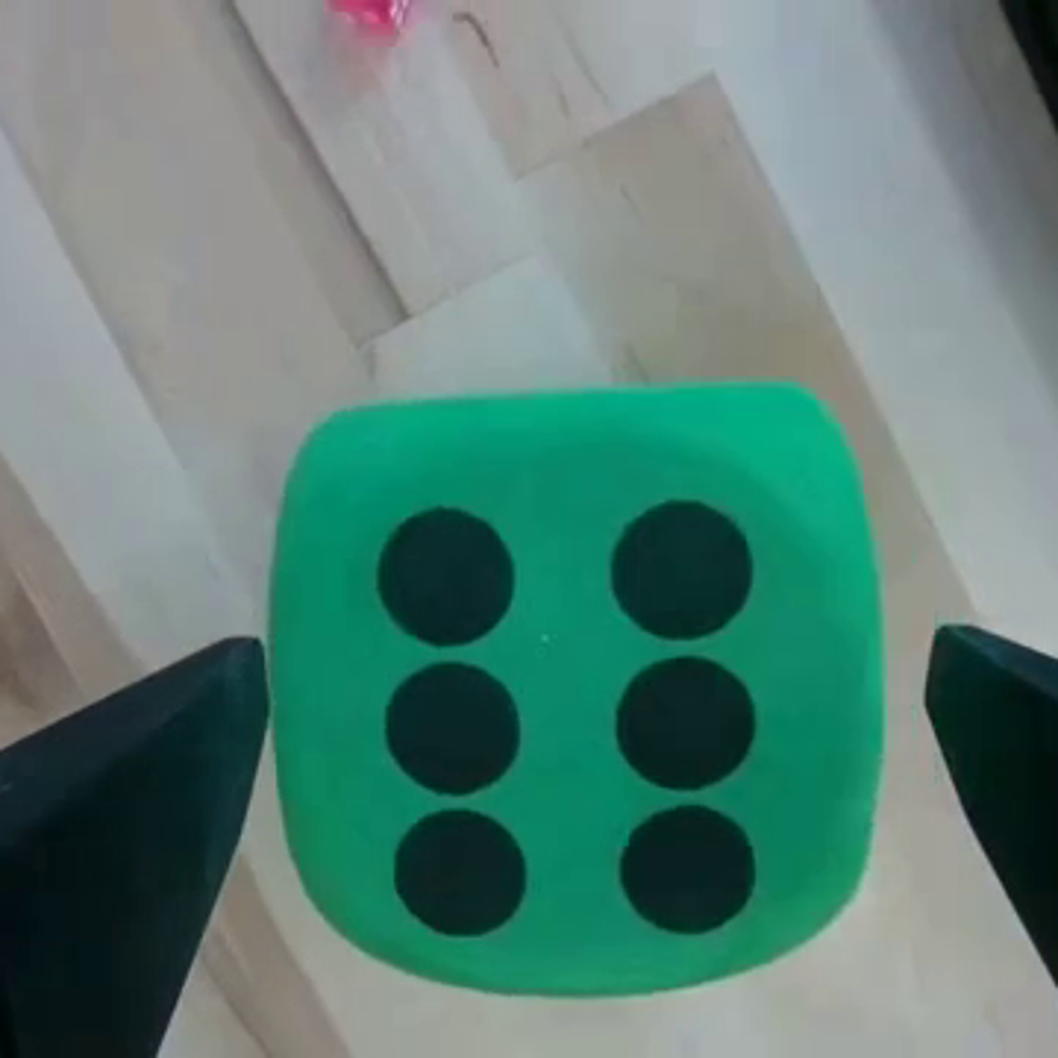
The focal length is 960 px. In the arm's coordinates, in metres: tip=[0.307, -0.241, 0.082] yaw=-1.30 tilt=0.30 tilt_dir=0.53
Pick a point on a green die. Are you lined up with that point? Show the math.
Green die: pixel (577, 636)
Spot straight below the gripper: (619, 672)
Gap right in the image: about -0.005 m
Gap up in the image: about 0.004 m
Image right, in the arm's axes = (cos(yaw), sin(yaw)) = (cos(-1.30), sin(-1.30)) = (0.267, -0.964)
Image up, in the arm's axes = (-sin(yaw), cos(yaw)) = (0.964, 0.267)
Move = gap right * image right + gap up * image up = -0.005 * (0.267, -0.964) + 0.004 * (0.964, 0.267) = (0.003, 0.006) m
Target = tip + move = (0.307, -0.241) + (0.003, 0.006) = (0.310, -0.235) m
Length of the move = sqrt(0.003^2 + 0.006^2) = 0.007 m
Lined up (within 0.02 m)? 0.007 < 0.02, so yes
